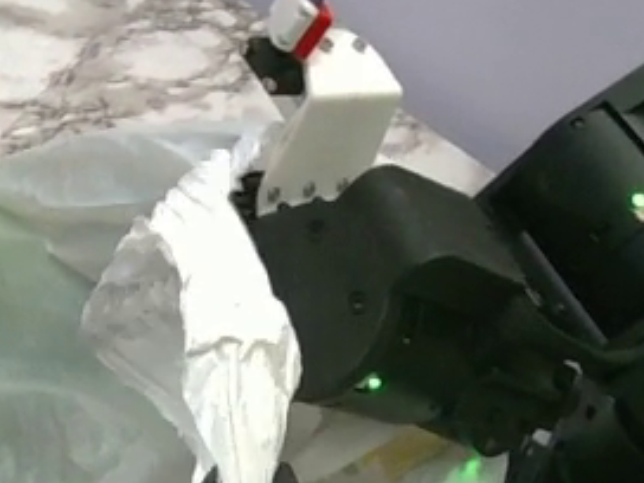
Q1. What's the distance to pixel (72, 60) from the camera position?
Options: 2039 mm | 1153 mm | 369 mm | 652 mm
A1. 652 mm

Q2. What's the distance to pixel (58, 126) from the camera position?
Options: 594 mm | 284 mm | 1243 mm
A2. 594 mm

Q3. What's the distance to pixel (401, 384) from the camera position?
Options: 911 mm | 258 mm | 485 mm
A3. 258 mm

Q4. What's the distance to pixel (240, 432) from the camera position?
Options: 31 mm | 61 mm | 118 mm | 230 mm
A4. 118 mm

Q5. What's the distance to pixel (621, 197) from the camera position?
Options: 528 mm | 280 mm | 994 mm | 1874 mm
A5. 280 mm

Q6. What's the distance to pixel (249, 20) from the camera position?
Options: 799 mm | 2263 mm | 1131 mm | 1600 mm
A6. 799 mm

